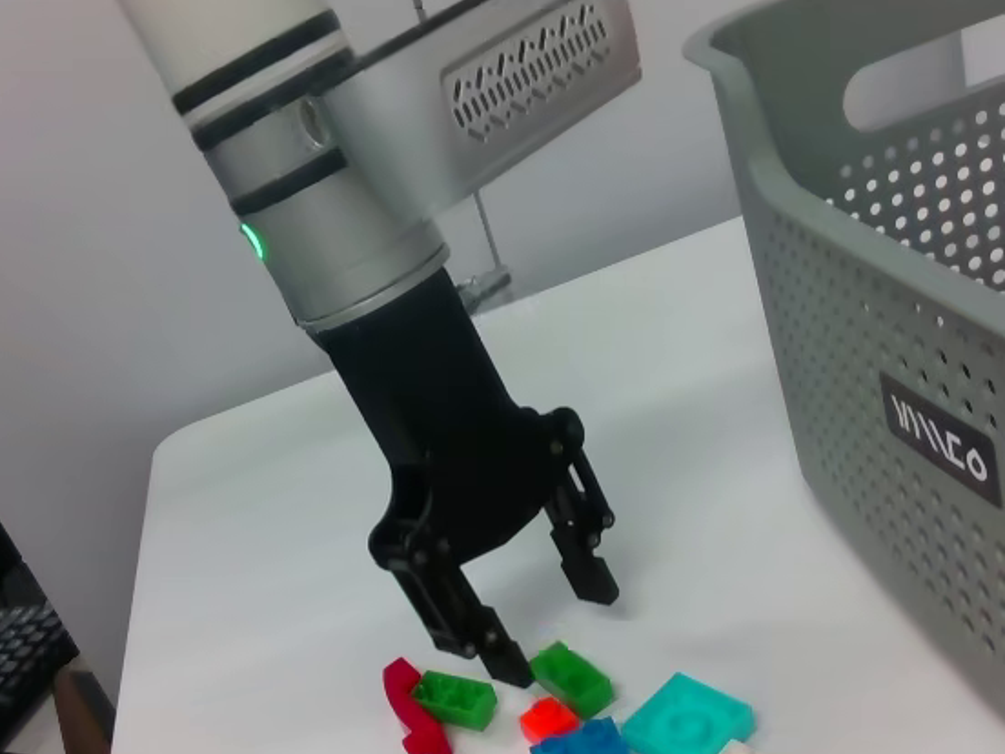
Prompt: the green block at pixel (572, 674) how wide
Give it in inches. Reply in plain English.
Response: Measured across, the green block at pixel (572, 674) comes to 0.7in.

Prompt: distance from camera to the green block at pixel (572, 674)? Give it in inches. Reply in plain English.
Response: The distance between the camera and the green block at pixel (572, 674) comes out to 16.2in.

